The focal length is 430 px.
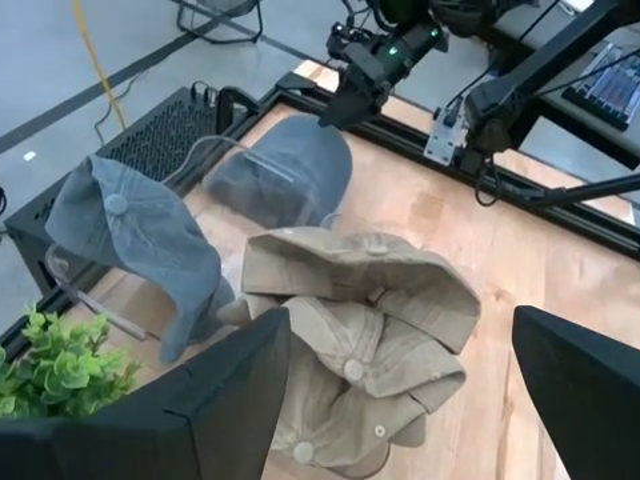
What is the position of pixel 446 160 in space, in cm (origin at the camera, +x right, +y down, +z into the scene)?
(22.8, -14.3, 76.1)

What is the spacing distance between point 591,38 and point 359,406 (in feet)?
1.98

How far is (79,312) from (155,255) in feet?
0.57

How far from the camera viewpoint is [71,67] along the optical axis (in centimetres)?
214.7

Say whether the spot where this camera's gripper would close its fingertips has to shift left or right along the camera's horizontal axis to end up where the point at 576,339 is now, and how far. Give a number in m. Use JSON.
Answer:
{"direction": "right", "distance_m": 0.030}

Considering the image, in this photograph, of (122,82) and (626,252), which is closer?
(626,252)

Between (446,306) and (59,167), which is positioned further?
(59,167)

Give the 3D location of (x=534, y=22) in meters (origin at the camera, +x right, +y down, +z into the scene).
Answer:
(0.450, -0.458, 0.869)

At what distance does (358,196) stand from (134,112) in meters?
1.70

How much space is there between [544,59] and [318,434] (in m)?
0.62

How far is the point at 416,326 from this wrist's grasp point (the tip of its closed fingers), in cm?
27.7

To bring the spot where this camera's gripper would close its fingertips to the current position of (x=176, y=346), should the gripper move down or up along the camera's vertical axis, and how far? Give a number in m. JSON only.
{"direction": "down", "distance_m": 0.061}

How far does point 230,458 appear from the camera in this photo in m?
0.07

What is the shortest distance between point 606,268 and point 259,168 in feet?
1.98

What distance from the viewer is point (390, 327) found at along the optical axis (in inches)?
14.89

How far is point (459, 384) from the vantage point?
0.34 metres

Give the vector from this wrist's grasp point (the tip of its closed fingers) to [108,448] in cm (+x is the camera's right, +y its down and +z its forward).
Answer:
(-4.1, 0.1, -6.3)

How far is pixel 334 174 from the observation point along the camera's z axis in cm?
59.3

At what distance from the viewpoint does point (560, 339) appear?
8.0 centimetres

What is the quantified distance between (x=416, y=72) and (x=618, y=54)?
195.7cm

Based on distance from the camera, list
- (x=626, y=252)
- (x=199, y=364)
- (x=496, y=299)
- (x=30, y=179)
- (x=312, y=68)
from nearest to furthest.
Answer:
(x=199, y=364)
(x=496, y=299)
(x=626, y=252)
(x=312, y=68)
(x=30, y=179)

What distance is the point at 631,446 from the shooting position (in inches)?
2.43

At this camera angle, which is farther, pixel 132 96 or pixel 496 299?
pixel 132 96

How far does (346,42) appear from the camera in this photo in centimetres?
55.6

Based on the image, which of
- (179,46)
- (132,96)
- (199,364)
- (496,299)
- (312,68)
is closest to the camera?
(199,364)

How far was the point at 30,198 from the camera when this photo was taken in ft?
5.29

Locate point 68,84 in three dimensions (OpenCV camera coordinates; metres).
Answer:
(-1.139, -0.708, 2.063)
